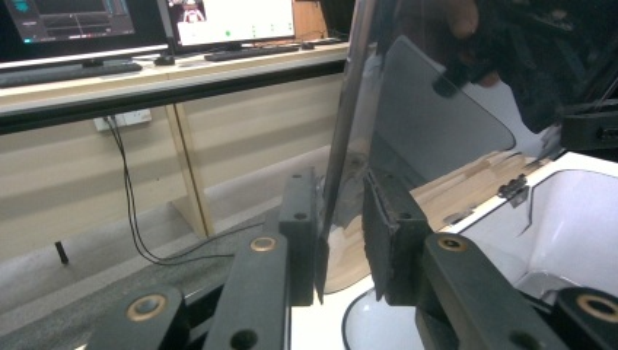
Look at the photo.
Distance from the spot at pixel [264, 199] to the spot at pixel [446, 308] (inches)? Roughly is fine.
Around 67 inches.
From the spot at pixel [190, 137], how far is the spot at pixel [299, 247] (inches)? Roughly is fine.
About 50 inches, straight-line.
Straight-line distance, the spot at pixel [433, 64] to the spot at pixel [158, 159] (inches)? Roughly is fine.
Somewhere around 49 inches.
